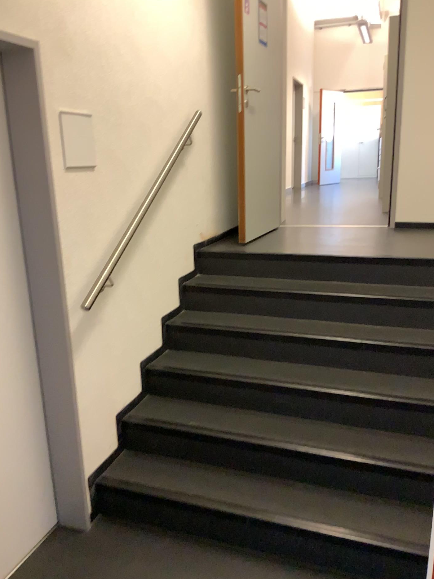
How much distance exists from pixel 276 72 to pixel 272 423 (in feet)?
8.15

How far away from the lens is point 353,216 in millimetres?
4300

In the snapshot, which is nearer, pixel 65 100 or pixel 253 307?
pixel 65 100

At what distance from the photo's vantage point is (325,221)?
13.7ft

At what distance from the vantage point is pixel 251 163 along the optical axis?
3.51 metres

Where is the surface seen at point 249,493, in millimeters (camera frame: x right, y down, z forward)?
(140, 889, 2174)

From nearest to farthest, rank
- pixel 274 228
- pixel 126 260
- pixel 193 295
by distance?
pixel 126 260
pixel 193 295
pixel 274 228

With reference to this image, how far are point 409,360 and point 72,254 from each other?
66.8 inches

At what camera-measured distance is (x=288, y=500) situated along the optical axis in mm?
2127

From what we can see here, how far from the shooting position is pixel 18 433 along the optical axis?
6.62 feet

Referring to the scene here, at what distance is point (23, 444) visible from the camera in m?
2.05

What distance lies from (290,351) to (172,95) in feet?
5.30

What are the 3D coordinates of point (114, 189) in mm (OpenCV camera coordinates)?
(-486, -476, 2336)

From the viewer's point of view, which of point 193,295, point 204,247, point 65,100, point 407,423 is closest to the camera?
point 65,100

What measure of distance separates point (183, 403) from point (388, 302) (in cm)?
126

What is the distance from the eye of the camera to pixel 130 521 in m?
2.25

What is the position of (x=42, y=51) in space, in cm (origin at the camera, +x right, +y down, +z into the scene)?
(-64, -87, 180)

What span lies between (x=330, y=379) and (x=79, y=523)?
1.34m

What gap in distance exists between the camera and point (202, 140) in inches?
134

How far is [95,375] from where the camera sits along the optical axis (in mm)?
2309

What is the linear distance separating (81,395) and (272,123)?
7.70ft

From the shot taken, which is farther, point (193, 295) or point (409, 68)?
point (409, 68)

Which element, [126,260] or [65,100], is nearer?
[65,100]
